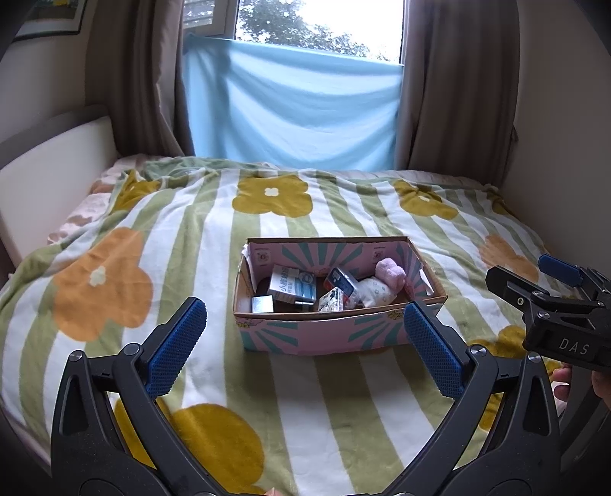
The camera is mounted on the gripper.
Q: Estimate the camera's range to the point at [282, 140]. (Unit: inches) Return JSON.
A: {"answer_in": 43.4}
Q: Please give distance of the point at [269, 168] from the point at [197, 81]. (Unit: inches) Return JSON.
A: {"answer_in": 24.6}
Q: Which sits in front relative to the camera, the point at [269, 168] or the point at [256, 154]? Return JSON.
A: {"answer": "point at [269, 168]"}
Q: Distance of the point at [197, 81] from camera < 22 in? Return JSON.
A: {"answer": false}
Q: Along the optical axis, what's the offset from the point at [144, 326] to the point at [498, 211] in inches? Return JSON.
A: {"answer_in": 19.1}
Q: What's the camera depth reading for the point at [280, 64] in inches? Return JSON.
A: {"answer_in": 34.8}
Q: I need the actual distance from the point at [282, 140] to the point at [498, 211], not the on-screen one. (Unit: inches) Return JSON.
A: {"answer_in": 43.2}
